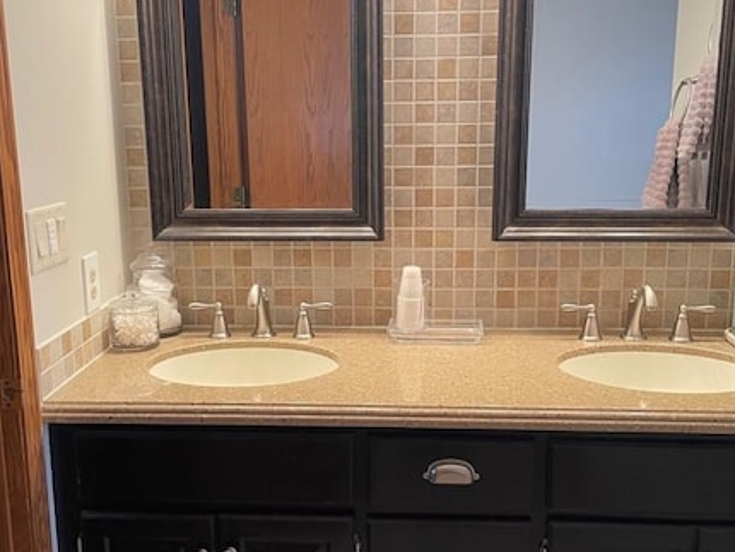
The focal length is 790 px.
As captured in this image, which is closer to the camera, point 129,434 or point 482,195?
point 129,434

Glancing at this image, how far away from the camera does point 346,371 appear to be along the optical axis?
67.4 inches

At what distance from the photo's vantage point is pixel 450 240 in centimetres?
198

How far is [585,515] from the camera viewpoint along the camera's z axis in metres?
1.52

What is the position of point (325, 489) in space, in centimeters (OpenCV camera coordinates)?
(-8, 42, 155)

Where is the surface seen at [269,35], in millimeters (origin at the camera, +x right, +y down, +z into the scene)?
(-237, -580, 1903)

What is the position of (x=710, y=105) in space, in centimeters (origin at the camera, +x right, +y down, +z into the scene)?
(81, -40, 185)

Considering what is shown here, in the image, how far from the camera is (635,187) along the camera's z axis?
1.90 metres

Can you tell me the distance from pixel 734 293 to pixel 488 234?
2.02ft

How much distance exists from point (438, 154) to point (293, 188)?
1.22 ft

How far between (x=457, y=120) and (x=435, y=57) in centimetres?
16

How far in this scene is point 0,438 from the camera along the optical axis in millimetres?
1452

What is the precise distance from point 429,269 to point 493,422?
607mm

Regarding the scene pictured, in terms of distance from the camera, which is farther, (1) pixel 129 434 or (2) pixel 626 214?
(2) pixel 626 214

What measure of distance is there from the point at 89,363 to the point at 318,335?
1.83 ft

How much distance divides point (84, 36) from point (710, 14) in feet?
4.65

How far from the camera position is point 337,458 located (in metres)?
1.53

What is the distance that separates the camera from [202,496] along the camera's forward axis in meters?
1.57

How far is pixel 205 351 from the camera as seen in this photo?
6.38 ft

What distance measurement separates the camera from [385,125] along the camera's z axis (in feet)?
6.32

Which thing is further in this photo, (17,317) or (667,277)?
(667,277)
